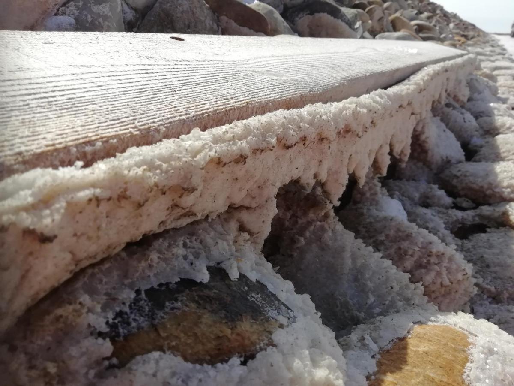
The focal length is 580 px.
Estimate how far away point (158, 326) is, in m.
0.339
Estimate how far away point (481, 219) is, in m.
0.694
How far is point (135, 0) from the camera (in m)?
0.955
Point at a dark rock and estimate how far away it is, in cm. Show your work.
Location: (198, 319)
Edge pixels: (98, 333), (291, 310)
Apparent size = √((291 - 98)² + (333 - 310)²) = 194 px
True size ≈ 11.6 cm
Depth = focal length × true size / apparent size = 580 × 11.6 / 194 = 34.7 cm
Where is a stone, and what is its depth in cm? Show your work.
Location: (395, 36)
Edge pixels: (375, 36), (418, 39)
Apparent size = √((418 - 375)² + (39 - 36)²) = 43 px
True size ≈ 12.3 cm
Depth = focal length × true size / apparent size = 580 × 12.3 / 43 = 165.9 cm
